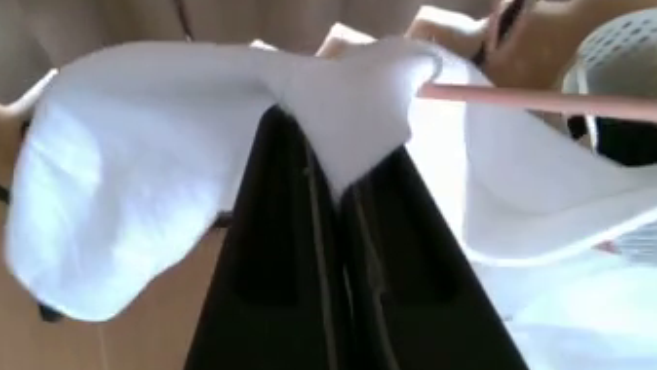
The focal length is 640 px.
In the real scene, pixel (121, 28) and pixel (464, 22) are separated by 67.5 centimeters, point to point.
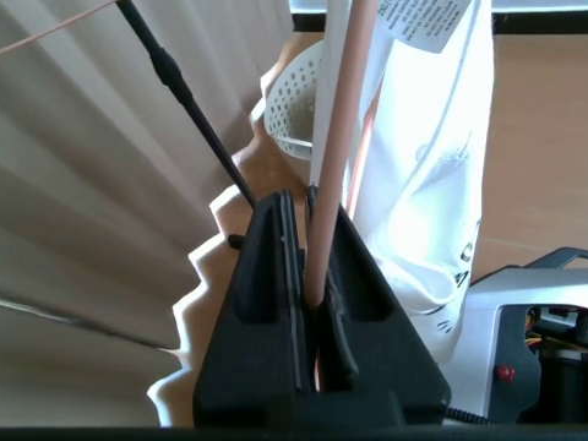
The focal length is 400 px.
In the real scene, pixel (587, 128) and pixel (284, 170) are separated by 93.8 centimeters, point to point.
